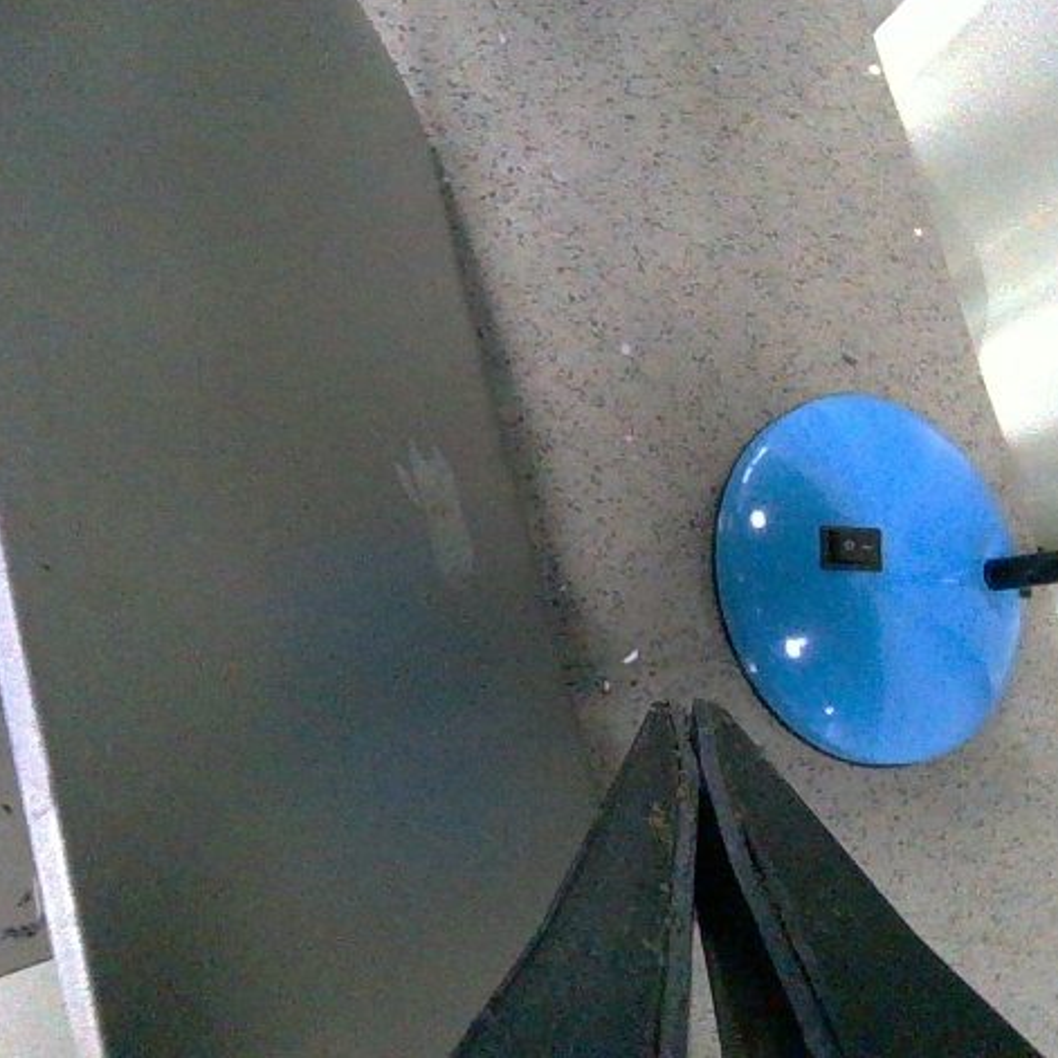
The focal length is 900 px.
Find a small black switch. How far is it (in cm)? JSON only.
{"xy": [852, 546], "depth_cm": 29.8}
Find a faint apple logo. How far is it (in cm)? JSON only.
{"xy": [436, 504], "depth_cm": 20.3}
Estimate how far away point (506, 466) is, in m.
0.28
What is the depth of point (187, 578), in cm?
10.2
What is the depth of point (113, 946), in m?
0.08
